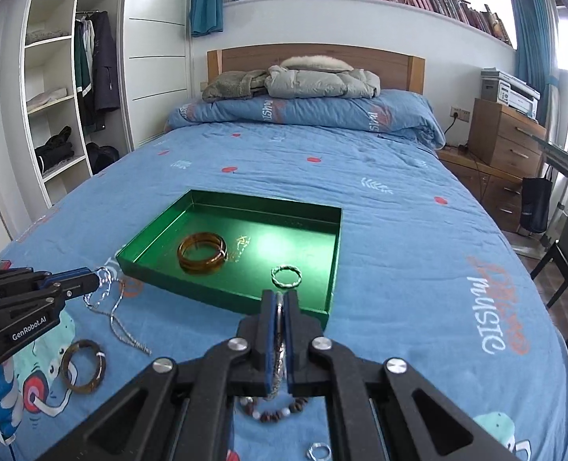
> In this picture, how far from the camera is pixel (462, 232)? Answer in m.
0.412 metres.
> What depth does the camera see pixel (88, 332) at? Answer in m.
0.223 metres.
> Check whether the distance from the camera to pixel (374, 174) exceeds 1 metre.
No.
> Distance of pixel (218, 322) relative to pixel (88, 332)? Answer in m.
0.190 metres.
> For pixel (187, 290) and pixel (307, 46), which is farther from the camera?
Pixel (307, 46).
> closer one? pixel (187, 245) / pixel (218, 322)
Pixel (218, 322).
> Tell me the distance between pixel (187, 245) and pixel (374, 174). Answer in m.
0.532 metres.
